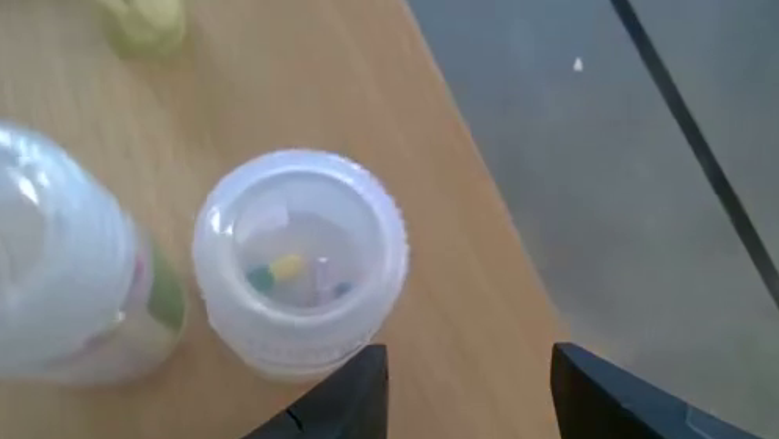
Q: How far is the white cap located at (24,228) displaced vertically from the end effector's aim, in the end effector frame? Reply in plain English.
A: You need 3.8 centimetres up.
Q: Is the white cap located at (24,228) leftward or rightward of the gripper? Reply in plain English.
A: Left, as far as I can tell.
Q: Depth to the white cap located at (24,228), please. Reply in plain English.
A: Depth: 6.8 centimetres.
